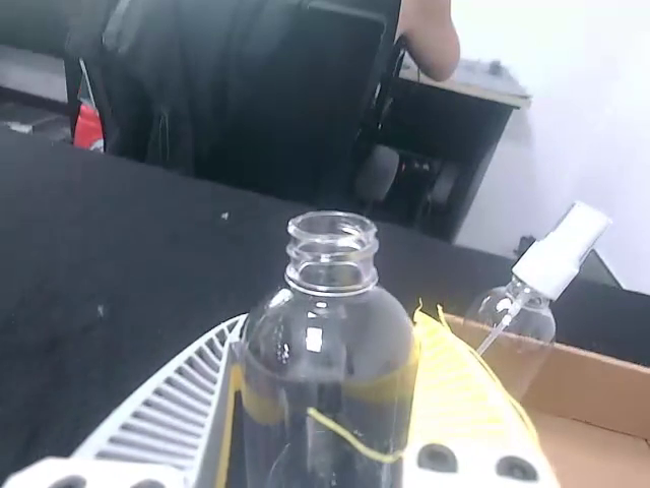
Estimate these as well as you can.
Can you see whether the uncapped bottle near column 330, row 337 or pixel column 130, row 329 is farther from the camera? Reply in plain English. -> Pixel column 130, row 329 is further away.
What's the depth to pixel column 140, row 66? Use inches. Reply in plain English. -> Somewhere near 23.0 inches.
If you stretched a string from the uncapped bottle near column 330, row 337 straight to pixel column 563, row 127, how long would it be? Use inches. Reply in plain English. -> Just about 62.5 inches.
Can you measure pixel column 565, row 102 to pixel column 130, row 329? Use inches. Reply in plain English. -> Somewhere around 59.5 inches.
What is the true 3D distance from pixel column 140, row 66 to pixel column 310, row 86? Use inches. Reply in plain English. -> About 8.5 inches, straight-line.
